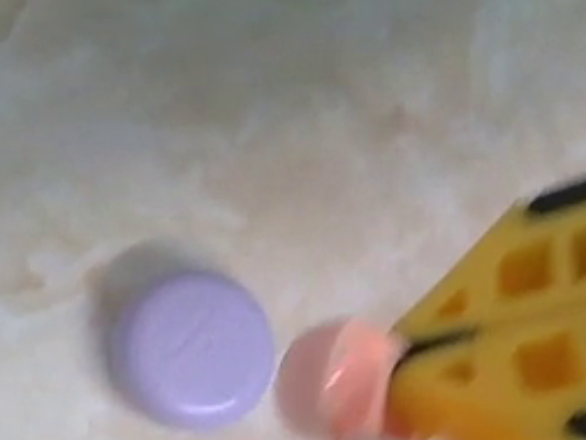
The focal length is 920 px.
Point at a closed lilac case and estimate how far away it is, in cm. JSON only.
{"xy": [191, 346], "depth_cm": 26.7}
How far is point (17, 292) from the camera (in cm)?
26.3
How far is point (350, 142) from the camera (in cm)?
33.3
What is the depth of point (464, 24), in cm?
37.2
